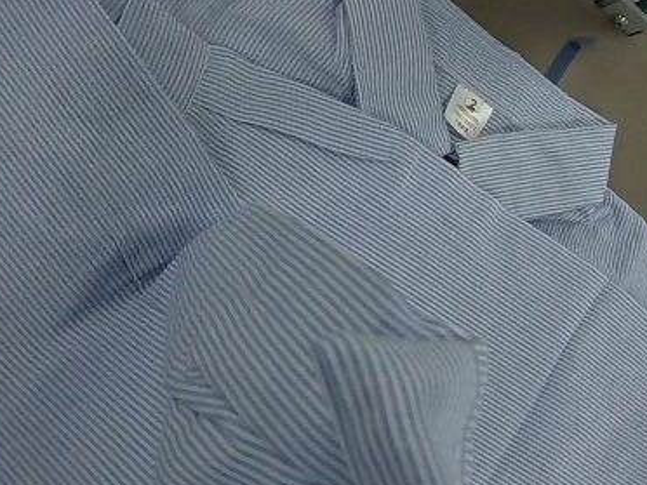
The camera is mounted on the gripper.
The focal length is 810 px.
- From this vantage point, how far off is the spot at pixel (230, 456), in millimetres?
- The depth is 217 millimetres.
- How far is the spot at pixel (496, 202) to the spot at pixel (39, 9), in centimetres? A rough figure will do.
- About 25 centimetres apart.
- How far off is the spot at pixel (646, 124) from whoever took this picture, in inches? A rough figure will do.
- 19 inches, roughly.
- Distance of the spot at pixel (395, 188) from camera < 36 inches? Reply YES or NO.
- YES
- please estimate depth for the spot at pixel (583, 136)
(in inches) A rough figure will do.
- I'd estimate 18 inches.
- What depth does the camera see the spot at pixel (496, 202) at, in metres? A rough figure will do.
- Estimated at 0.44 metres.
